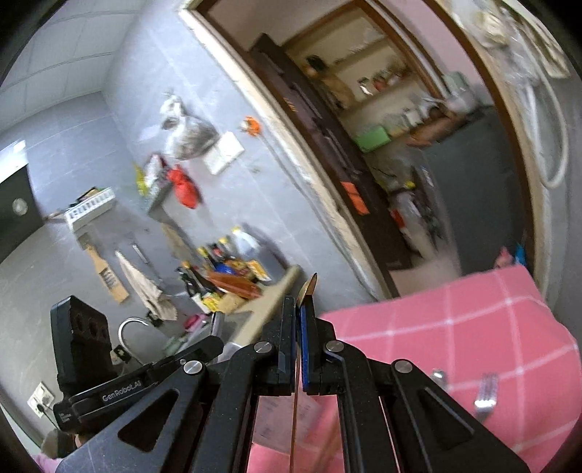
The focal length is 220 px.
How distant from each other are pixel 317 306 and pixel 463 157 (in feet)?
3.031

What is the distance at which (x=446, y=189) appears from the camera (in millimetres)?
790

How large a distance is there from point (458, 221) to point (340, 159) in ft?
2.776

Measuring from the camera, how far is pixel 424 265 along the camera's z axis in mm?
1462

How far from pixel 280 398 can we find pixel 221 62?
90.2 cm

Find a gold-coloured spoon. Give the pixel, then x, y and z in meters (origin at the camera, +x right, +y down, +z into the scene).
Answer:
[309, 287], at (0.009, 0.023, 0.121)

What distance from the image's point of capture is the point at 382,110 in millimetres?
1505

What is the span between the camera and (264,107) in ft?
1.958

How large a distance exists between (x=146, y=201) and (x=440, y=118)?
1.547 m

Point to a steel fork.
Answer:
(486, 395)

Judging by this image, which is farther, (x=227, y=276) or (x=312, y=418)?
(x=227, y=276)

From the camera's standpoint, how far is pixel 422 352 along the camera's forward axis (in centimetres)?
25.9

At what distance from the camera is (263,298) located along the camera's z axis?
2.549ft

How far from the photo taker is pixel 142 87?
68.0 cm

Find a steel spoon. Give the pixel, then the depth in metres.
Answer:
[438, 377], 0.207 metres

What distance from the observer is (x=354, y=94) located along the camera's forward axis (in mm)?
1529

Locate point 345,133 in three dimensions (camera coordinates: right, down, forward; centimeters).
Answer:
(34.7, -74.1, 132.8)

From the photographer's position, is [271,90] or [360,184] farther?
[360,184]

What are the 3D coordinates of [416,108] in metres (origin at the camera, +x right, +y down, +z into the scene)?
(0.979, -1.087, 1.328)

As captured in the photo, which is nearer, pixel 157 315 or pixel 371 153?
pixel 157 315
